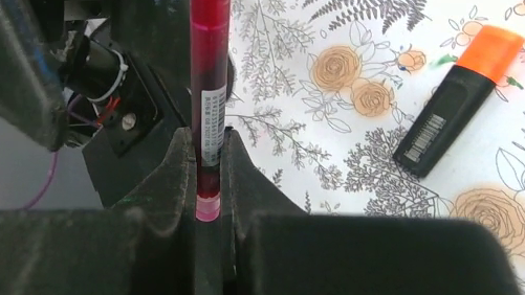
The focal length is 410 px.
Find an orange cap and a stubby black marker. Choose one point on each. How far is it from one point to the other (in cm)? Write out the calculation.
Orange cap: pixel (495, 46), depth ≈ 25.3 cm
Stubby black marker: pixel (479, 69), depth ≈ 25.2 cm
Difference across the image ≈ 1.8 cm
Depth difference = 25.3 − 25.2 = 0.1 cm
Distance = √(difference across the image² + depth difference²) = √(1.8² + 0.1²) = 1.8 cm
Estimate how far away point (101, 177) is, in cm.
44.2
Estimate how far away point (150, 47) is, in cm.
15.2
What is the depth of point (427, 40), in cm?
29.6
